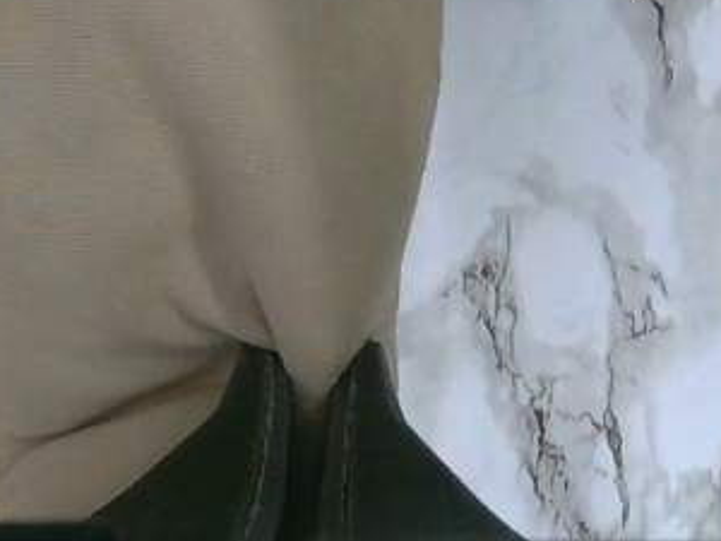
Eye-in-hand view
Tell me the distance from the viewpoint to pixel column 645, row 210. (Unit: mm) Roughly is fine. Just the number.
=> 228
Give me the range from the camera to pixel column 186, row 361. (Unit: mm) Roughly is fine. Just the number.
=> 147
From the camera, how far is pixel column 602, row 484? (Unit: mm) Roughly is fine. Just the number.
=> 240
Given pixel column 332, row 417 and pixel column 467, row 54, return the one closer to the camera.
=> pixel column 332, row 417
